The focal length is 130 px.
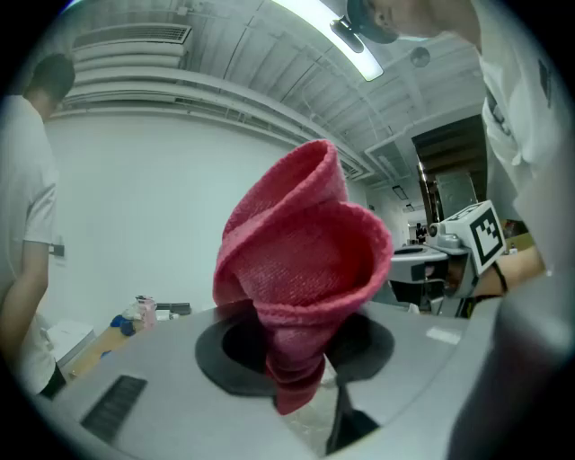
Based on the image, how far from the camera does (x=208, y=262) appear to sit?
1.116 meters

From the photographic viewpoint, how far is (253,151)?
59.30 inches

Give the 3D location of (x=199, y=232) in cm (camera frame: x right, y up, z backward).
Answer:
(-80.9, -3.1, -110.5)

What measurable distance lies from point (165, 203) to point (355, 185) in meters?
3.249

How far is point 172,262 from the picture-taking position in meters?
0.939

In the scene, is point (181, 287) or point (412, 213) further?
point (412, 213)

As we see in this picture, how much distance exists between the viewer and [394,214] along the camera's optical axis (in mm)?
4304

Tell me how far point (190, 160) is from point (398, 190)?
4428 millimetres

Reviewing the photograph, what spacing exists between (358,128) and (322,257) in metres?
2.409

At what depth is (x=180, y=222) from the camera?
3.330 feet

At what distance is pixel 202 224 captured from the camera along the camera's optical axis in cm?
112.8

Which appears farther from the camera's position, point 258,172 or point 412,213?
point 412,213

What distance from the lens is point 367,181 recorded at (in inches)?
120.02

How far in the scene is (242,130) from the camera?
56.74 inches

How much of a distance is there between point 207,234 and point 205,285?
47.1 centimetres

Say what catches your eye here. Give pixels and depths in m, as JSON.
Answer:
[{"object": "cloth", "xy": [305, 270], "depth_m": 0.071}]

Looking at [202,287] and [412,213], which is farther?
[412,213]

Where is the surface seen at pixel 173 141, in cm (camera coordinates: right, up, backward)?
(-118.3, 90.1, -99.8)
